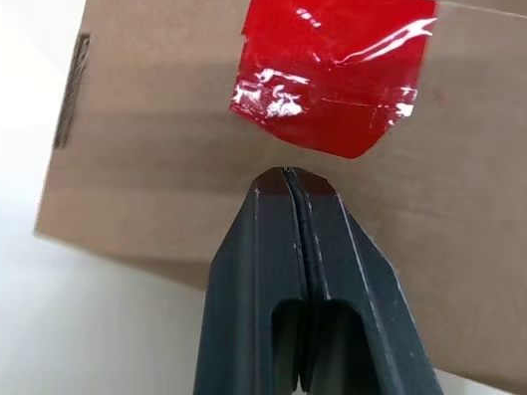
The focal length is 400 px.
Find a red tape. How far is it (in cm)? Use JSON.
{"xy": [333, 75], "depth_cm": 9.3}
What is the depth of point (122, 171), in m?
0.102
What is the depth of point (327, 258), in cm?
6.2
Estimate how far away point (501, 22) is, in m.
0.092
